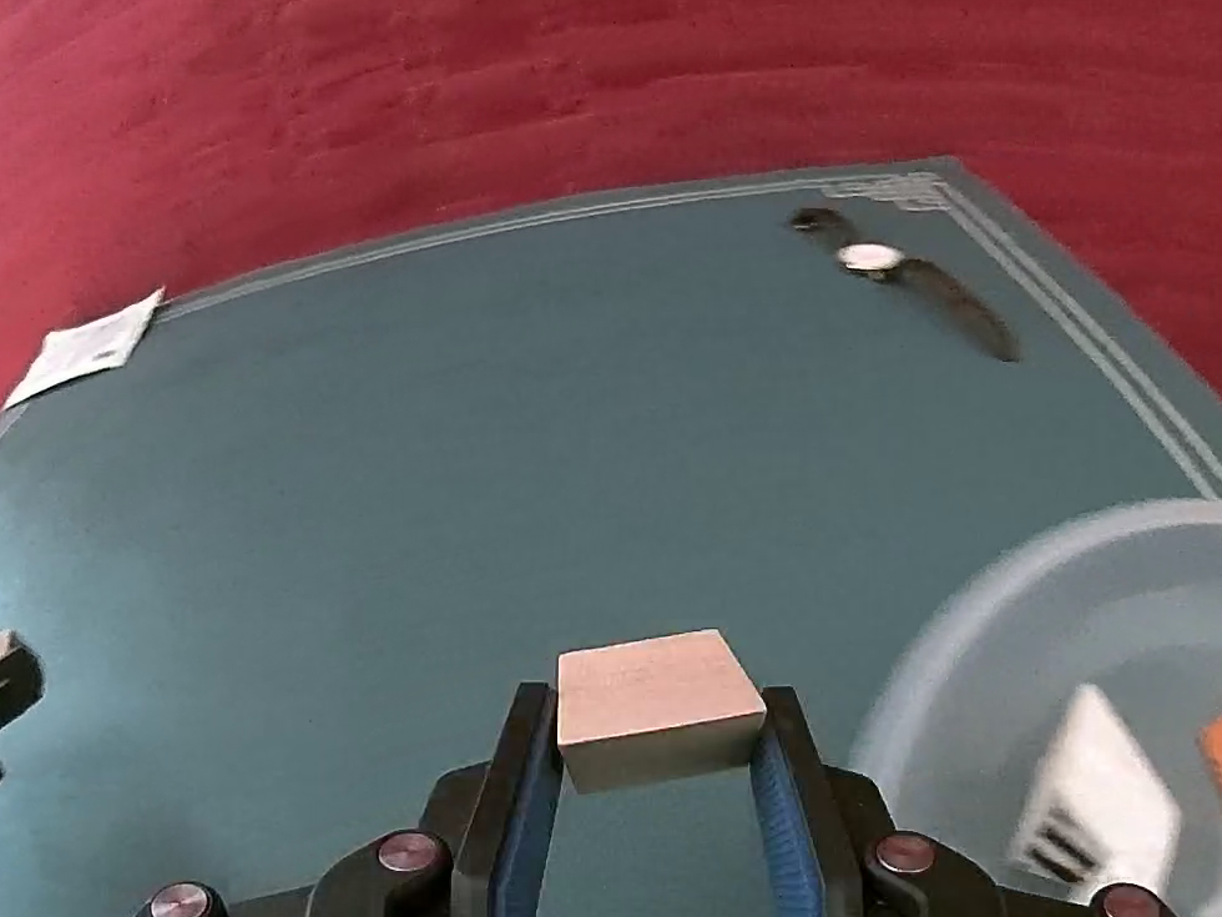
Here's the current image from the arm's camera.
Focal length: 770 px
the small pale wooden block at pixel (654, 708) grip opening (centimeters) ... 3.0
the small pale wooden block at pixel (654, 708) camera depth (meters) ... 0.112
